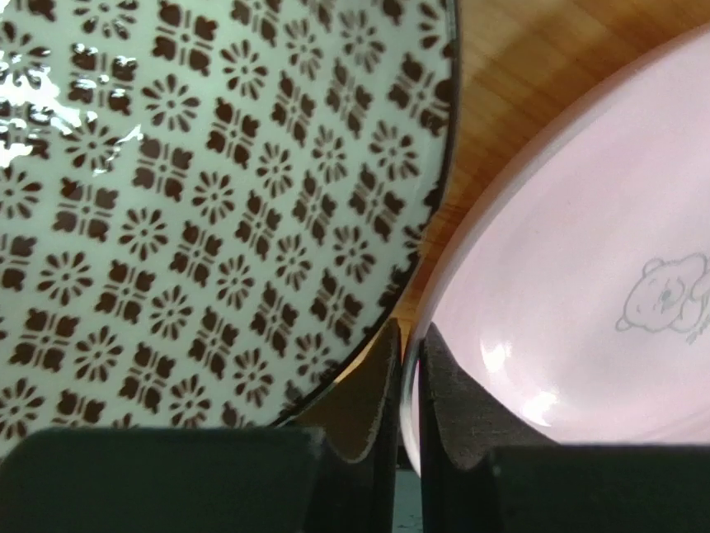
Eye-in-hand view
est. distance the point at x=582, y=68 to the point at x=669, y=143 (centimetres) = 3.8
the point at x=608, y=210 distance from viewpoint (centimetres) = 15.1
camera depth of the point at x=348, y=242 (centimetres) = 13.1
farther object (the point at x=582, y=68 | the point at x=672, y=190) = point at x=672, y=190
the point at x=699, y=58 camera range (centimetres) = 12.1
